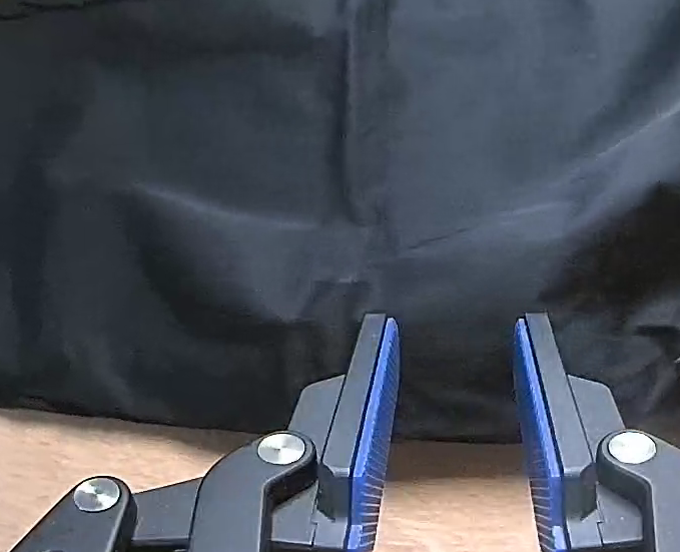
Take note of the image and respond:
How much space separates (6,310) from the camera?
0.649 feet

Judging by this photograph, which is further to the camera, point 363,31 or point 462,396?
point 363,31

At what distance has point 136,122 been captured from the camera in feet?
0.77

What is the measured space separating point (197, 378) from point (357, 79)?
0.13m

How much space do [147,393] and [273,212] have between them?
2.98 inches

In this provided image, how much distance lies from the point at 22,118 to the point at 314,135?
0.13 meters

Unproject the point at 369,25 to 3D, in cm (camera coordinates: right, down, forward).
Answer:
(1.0, -10.7, 24.8)

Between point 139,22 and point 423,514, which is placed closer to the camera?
point 423,514

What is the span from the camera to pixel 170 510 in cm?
7.9

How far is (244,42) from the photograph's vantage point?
0.25 m

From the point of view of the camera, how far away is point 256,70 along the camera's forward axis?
0.793ft

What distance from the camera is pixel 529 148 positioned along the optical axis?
0.22m

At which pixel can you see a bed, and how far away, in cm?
(469, 520), 17.8 cm

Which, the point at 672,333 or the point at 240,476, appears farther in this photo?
the point at 672,333

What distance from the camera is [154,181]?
0.722 ft

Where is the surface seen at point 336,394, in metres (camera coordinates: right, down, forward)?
(-0.001, 0.019, 0.100)

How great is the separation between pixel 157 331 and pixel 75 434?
0.05 meters

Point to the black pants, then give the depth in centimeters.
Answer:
(308, 149), 22.3 centimeters

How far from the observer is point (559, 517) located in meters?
0.07
